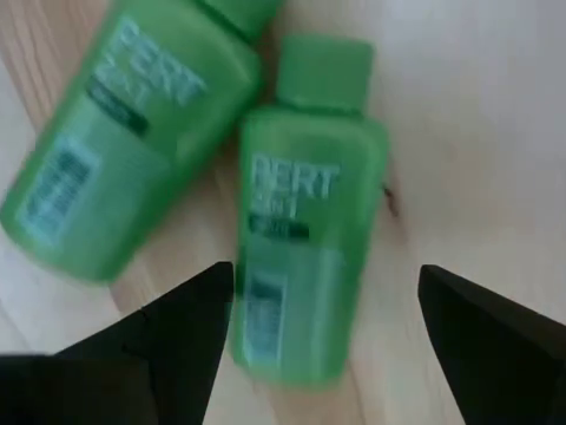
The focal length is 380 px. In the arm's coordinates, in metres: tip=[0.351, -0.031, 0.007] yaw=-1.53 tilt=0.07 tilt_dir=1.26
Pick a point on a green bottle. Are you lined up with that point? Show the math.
Green bottle: pixel (315, 148)
Going straight down, the gripper lands at: (326, 279)
Offset right in the image ≈ -0.004 m
Offset up in the image ≈ 0.038 m
Image right, in the arm's axes = (cos(yaw), sin(yaw)) = (cos(-1.53), sin(-1.53)) = (0.041, -0.999)
Image up, in the arm's axes = (-sin(yaw), cos(yaw)) = (0.999, 0.041)
Move = offset right · image right + offset up · image up = -0.004 · (0.041, -0.999) + 0.038 · (0.999, 0.041) = (0.038, 0.006) m
Goal = tip + move = (0.351, -0.031) + (0.038, 0.006) = (0.389, -0.025) m
Length of the move = √(0.038² + 0.006²) = 0.038 m
Lined up (within 0.02 m)? 0.038 ≥ 0.02, so no
